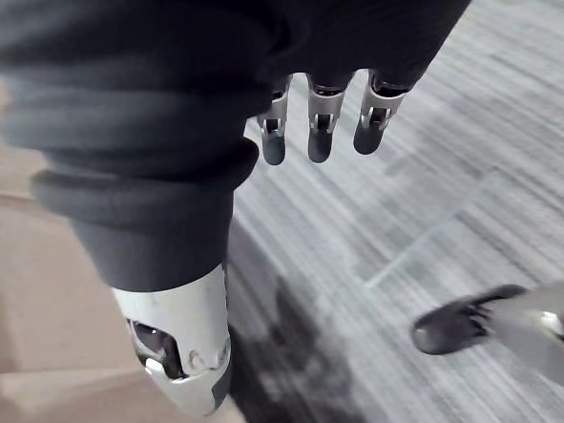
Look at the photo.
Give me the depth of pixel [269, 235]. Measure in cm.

Approx. 66.3 cm

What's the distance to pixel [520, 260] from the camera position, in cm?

Approx. 46.9 cm

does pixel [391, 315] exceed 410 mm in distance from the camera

Yes

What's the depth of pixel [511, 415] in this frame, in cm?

Approx. 42.4 cm

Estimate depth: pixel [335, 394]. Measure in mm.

Approx. 525 mm

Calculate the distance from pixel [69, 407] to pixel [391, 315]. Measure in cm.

Approx. 48.6 cm

